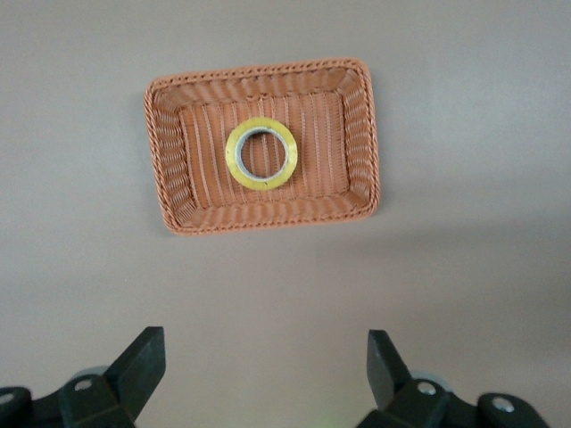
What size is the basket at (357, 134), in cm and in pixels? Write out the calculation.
True size: about 34.6 cm
Edges: (152, 158), (376, 136)
Apparent size = sqrt((376 - 152)^2 + (158 - 136)^2) = 225 px
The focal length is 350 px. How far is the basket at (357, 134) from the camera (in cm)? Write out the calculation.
Depth = focal length * true size / apparent size = 350 * 34.6 / 225 = 53.8 cm
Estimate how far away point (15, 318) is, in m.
0.63
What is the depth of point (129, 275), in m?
0.62
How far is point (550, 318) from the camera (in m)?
0.64
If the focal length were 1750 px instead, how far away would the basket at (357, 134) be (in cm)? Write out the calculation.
Depth = focal length * true size / apparent size = 1750 * 34.6 / 225 = 269.1 cm
